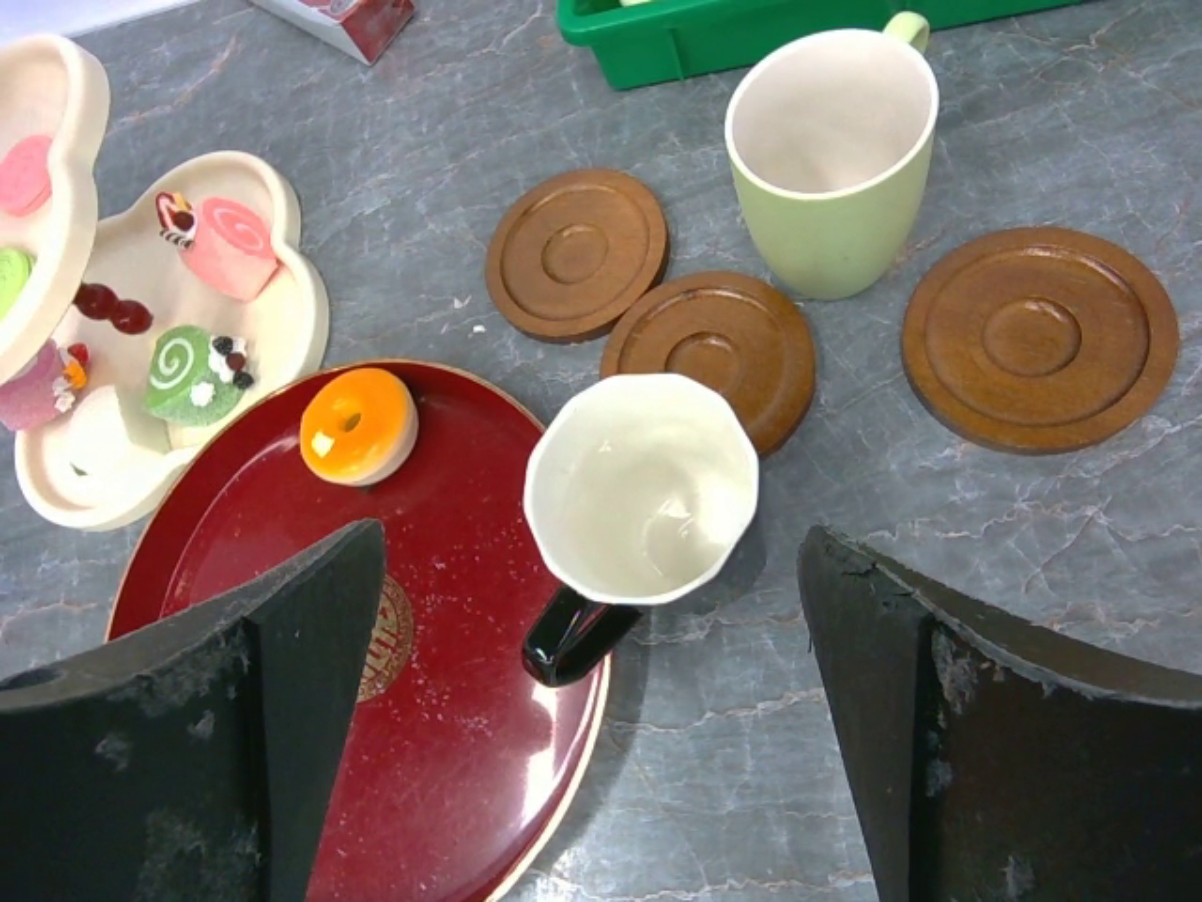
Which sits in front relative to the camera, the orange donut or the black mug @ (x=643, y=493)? The black mug
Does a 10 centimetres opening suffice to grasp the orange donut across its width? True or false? True
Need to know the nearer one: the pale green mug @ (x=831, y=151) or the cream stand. The pale green mug
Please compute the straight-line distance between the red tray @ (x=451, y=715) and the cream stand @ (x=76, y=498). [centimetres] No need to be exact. 32 centimetres
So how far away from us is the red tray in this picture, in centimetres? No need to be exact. 36 centimetres
